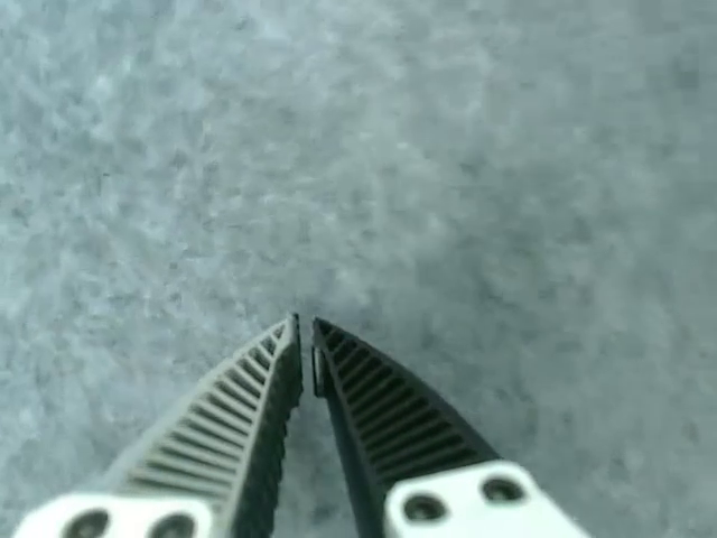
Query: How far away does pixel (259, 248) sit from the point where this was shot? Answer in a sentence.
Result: It's about 0.136 meters away.
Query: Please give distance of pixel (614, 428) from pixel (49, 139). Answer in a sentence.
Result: They're about 0.177 meters apart.
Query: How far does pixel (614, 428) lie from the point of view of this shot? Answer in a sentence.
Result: The camera is 0.153 meters from pixel (614, 428).
